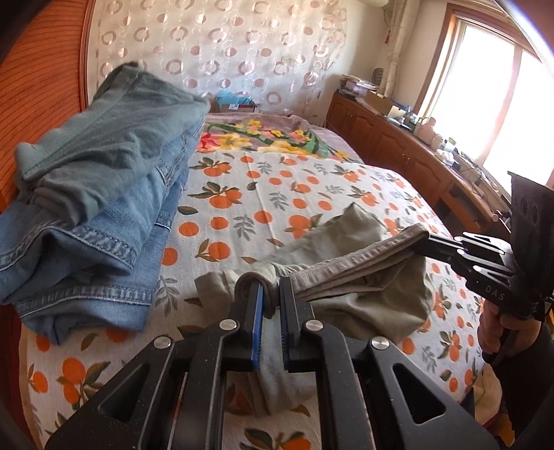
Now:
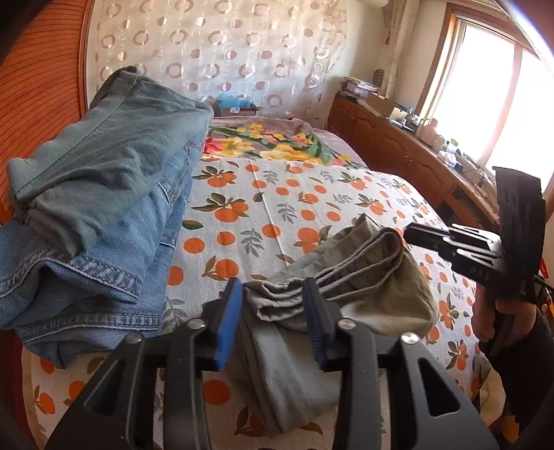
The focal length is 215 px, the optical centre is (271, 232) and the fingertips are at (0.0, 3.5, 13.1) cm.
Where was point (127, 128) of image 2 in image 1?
[128, 117]
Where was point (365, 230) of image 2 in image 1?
[353, 216]
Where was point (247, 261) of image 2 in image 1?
[238, 244]
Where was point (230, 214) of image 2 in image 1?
[224, 201]
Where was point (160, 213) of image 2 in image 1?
[157, 193]
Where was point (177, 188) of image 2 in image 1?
[173, 173]
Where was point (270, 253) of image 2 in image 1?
[261, 237]
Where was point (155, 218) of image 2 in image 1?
[152, 197]
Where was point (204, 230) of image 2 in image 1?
[198, 215]
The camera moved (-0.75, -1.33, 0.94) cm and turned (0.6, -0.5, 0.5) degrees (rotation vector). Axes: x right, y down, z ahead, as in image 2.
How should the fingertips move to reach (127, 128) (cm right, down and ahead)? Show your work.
In image 1: (128, 117)
Lens distortion: too large to triangulate
Depth ≈ 12.3 cm
Right of the camera ≈ -11.2 cm
Down from the camera ≈ -8.0 cm
Offset = (right, down, depth) - fingertips = (-11.2, -8.0, 12.3) - (0.0, 3.5, 13.1) = (-11.2, -11.5, -0.8) cm
Would closing now pinch that exact spot? no
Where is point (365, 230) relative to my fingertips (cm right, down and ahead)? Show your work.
In image 1: (353, 216)
Lens distortion: small
Corrected for the turn = (353, 216) rotated by (-0.6, 0.5, -0.5) degrees = (355, 217)
Parallax in y = 217 - 230 = -13 px
Pixels from centre = 217 - 232 = -15 px
Depth = (focal length * move down - pixels from centre * move ahead) / parallax = (215 * (-1.33) - (-15) * 0.94) / (-13) = (-285.95 - (-14.1)) / (-13) = -271.85 / (-13) = 20.9 cm
Right of the camera ≈ 9.8 cm
Down from the camera ≈ -0.2 cm
Offset = (right, down, depth) - fingertips = (9.8, -0.2, 20.9) - (0.0, 3.5, 13.1) = (9.8, -3.7, 7.8) cm
Would closing now pinch that exact spot? no
